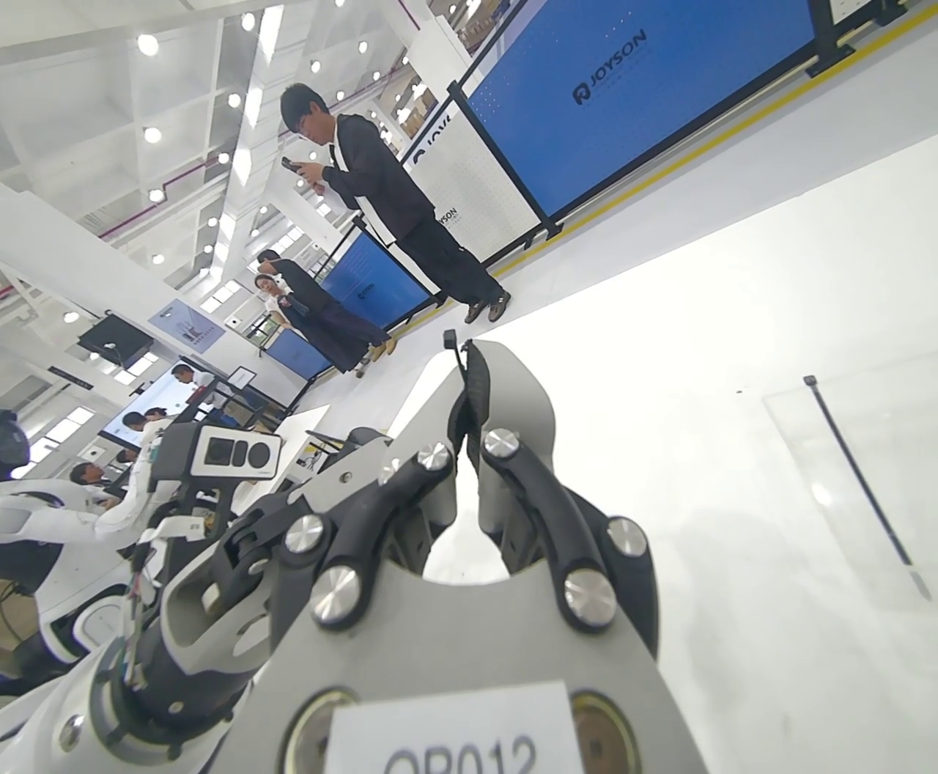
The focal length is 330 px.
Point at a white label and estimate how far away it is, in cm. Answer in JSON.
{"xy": [519, 729], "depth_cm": 4.5}
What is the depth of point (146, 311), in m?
3.893
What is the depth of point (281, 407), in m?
4.142
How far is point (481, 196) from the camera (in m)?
2.424
